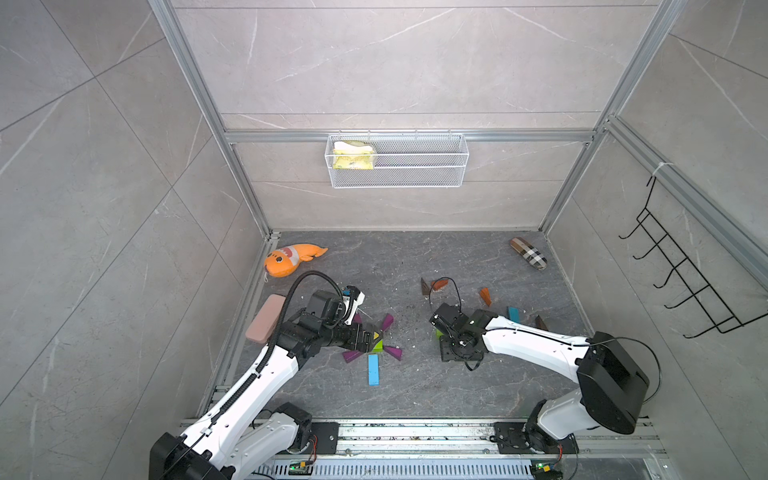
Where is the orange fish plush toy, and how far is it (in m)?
(279, 263), 1.017 m
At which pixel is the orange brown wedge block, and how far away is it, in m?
(484, 292), 1.013 m
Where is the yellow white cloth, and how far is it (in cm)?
(351, 155), 88.5 cm
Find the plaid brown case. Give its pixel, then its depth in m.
(532, 255), 1.106 m
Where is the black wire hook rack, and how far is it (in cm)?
(723, 321), 59.3 cm
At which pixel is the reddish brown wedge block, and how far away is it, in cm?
(439, 283), 105.6 cm
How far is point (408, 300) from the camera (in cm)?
101.7
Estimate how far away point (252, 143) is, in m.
0.970
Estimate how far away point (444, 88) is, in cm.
84.0
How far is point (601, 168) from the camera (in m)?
0.959
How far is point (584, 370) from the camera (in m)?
0.436
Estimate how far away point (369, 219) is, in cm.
122.6
